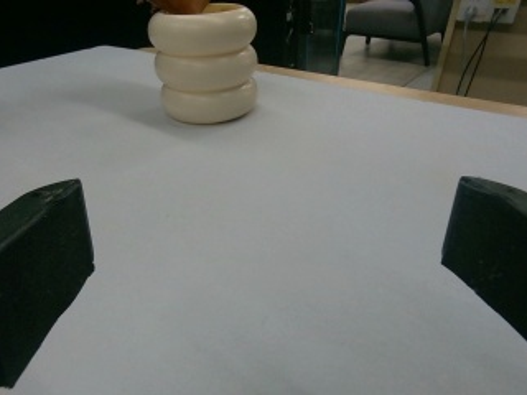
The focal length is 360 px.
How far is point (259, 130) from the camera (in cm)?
34.1
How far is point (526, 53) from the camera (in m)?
1.183
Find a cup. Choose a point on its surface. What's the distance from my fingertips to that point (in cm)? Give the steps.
Where the fingertips would meet: at (269, 224), depth ≈ 11.2 cm
Cup: at (203, 61), depth ≈ 32.3 cm
Ahead = object depth − fingertip depth = 32.3 − 11.2 = 21.1 cm
Right of the fingertips ≈ -4.3 cm
Down from the fingertips ≈ -13.2 cm
Total distance = √(ahead² + right² + down²) = √(21.1² + (-4.3)² + (-13.2)²) = 25.3 cm
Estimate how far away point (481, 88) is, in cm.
130.3
